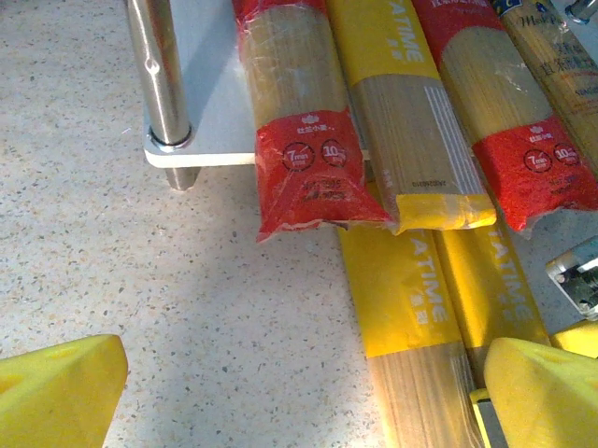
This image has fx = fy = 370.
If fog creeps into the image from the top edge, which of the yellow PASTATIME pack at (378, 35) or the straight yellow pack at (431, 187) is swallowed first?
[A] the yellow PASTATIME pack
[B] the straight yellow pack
[A]
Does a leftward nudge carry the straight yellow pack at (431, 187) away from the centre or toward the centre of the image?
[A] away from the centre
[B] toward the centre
[B]
